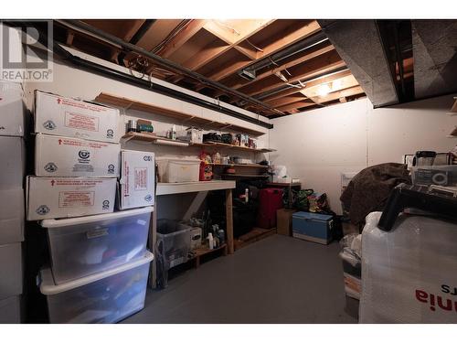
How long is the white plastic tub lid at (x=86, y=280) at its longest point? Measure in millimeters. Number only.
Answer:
614
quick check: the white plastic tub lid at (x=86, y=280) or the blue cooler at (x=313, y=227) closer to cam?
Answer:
white plastic tub lid
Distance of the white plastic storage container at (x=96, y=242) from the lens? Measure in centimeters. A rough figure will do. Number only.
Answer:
139
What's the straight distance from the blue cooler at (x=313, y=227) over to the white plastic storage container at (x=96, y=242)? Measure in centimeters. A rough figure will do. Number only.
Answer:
236
